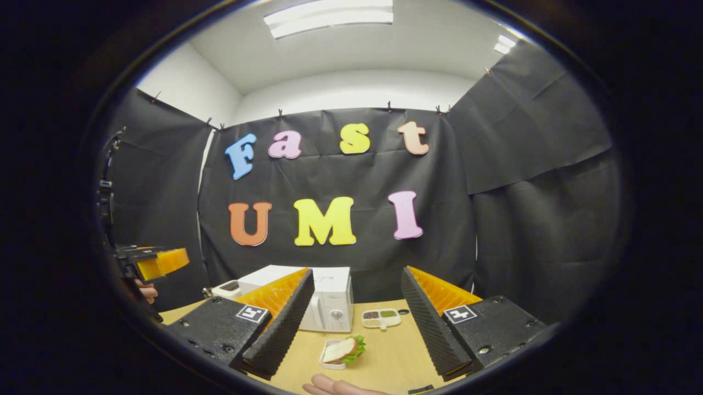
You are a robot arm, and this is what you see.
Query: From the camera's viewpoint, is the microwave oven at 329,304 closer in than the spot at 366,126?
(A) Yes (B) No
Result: A
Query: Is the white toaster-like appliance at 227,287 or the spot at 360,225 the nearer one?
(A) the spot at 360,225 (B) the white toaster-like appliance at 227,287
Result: B
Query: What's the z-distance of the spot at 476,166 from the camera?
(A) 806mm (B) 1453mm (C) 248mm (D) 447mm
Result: A
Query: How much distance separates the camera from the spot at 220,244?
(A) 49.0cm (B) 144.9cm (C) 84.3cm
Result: C
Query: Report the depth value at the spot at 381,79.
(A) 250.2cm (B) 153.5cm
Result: B
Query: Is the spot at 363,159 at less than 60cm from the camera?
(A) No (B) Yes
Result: A
